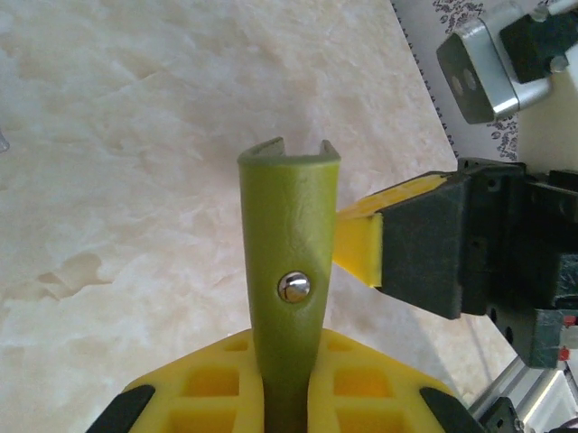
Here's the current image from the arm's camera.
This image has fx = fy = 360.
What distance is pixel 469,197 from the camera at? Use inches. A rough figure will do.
Approx. 6in
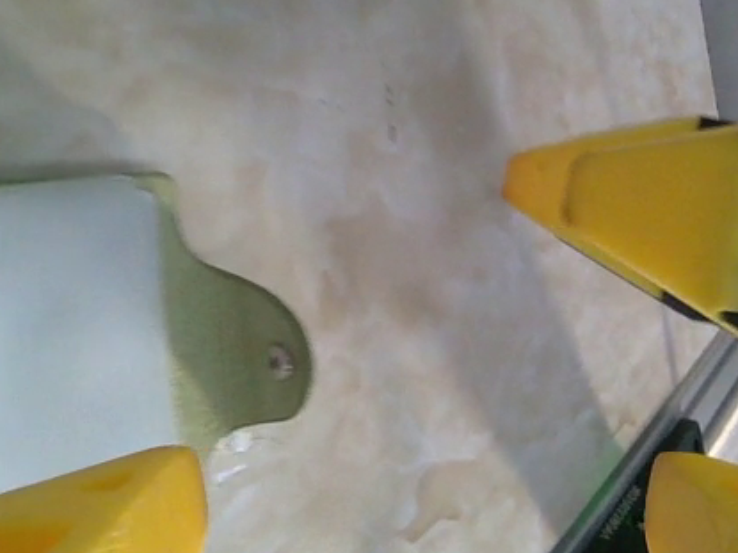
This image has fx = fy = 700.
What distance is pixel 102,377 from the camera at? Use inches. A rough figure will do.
Approx. 7in
